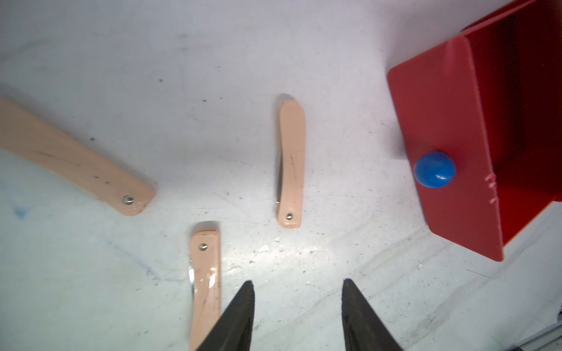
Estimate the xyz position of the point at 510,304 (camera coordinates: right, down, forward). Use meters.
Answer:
(0.406, 0.223, 0.360)

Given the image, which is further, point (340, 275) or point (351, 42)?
point (340, 275)

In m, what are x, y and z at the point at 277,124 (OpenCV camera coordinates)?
(-0.009, -0.040, 0.163)

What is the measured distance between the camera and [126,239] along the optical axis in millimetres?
137

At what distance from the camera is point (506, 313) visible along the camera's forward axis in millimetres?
360

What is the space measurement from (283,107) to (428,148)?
142 mm

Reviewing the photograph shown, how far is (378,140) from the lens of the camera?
0.661 feet

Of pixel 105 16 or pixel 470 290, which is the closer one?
pixel 105 16

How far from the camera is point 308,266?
19.3cm

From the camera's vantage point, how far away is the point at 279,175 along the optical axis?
16.9cm

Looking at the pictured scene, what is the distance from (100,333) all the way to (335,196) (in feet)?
0.676

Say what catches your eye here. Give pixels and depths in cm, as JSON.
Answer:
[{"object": "table", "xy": [334, 91], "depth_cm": 17.7}, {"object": "open bottom drawer", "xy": [441, 121], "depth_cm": 16.5}]

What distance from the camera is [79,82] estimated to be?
118 mm

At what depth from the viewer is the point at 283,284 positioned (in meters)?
0.186

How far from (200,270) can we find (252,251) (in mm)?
42

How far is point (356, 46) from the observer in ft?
0.583

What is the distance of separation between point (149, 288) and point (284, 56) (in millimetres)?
196
